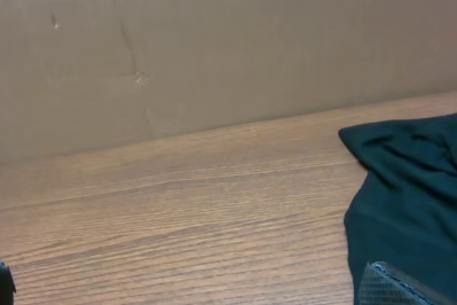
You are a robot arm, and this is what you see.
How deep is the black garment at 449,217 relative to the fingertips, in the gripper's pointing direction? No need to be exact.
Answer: 21cm
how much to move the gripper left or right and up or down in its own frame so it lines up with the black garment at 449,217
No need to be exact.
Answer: 24cm to the right and 13cm down
